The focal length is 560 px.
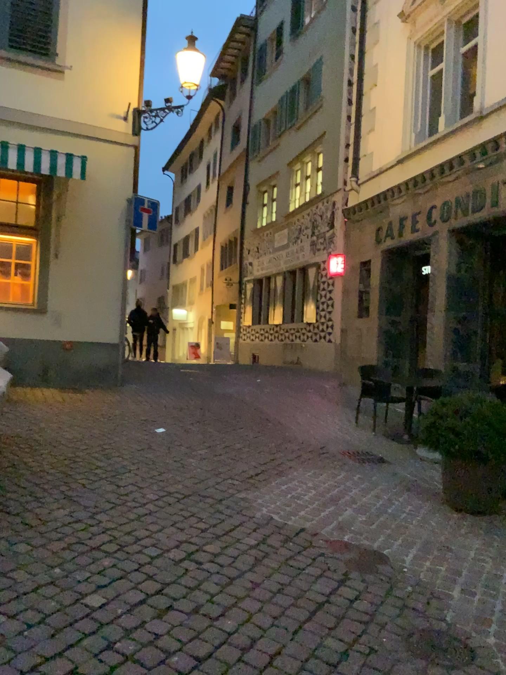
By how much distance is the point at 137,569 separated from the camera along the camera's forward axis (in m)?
2.85

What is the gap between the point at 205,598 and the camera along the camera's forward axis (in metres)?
2.66

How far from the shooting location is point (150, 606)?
254cm

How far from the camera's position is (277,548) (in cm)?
330

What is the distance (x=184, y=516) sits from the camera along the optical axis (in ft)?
11.9

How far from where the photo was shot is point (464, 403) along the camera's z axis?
440 cm

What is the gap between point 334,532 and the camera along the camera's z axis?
11.9ft

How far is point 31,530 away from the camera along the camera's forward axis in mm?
3164

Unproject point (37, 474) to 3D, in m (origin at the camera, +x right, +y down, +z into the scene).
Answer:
(-1.58, 1.06, 4.10)

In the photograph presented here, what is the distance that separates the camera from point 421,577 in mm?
3113

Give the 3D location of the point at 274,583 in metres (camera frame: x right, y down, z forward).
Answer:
(0.11, 1.30, 2.88)

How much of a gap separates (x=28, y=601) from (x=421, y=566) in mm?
2123

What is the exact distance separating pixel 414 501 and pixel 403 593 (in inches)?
62.2

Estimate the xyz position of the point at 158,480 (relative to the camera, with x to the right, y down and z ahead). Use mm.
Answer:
(-721, 1149, 4297)
